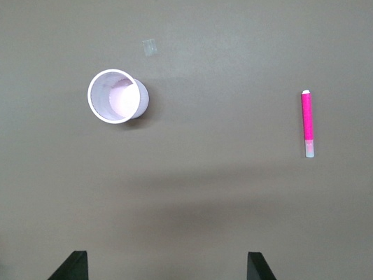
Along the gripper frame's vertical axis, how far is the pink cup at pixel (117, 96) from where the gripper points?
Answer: Up by 14.8cm
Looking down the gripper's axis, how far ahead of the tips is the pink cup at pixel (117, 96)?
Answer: About 39.6cm
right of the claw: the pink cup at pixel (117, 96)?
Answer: No
